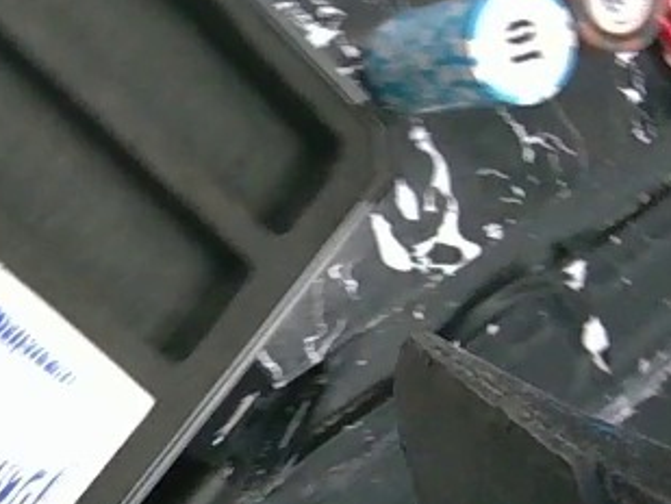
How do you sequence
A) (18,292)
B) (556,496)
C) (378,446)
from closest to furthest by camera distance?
(556,496) → (18,292) → (378,446)

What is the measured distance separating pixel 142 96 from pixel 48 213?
0.161 feet

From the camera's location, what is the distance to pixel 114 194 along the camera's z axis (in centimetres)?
29.2

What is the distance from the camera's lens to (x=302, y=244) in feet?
1.006

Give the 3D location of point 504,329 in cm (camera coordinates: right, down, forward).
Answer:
(6.8, 3.2, 41.7)

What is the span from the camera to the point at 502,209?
408mm

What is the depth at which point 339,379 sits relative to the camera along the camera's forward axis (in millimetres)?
380

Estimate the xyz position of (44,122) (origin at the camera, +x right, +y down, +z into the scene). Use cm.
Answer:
(-9.0, -4.0, 28.0)

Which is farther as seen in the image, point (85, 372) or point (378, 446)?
point (378, 446)

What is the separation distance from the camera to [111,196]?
0.957 ft

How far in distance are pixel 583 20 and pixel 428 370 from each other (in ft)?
0.745

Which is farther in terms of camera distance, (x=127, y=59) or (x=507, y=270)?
(x=507, y=270)

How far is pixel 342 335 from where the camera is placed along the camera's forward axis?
377 millimetres

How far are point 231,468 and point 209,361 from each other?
7.0cm

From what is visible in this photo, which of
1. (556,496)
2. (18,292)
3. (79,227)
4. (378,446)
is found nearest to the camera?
(556,496)

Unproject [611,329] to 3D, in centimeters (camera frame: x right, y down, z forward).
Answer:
(11.6, 3.3, 44.3)

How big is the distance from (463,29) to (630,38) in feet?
0.205

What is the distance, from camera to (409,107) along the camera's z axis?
371 mm

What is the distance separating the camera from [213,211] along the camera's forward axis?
0.290m

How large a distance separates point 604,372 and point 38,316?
271 millimetres

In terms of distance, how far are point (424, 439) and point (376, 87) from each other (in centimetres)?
25.0

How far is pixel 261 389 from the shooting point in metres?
0.361
